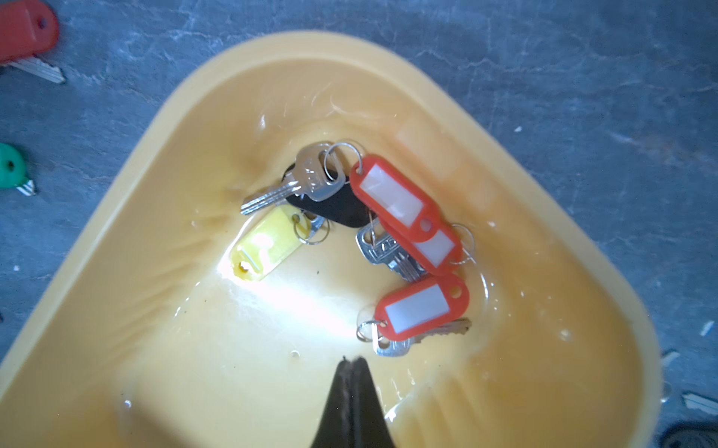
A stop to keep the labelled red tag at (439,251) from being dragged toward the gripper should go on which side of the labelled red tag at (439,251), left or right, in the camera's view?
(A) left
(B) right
(A) left

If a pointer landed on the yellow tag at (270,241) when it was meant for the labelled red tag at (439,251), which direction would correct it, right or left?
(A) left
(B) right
(B) right

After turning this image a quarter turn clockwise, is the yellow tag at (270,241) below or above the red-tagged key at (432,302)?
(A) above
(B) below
(A) above

